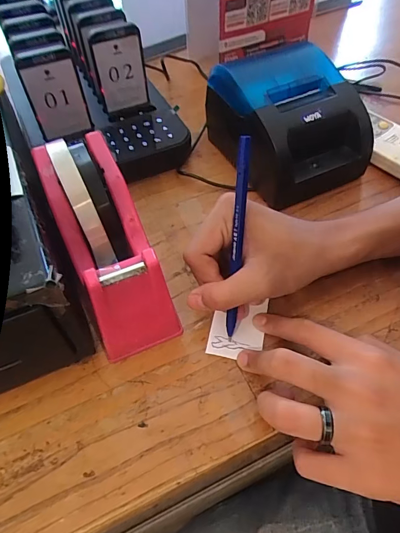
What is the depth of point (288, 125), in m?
0.326
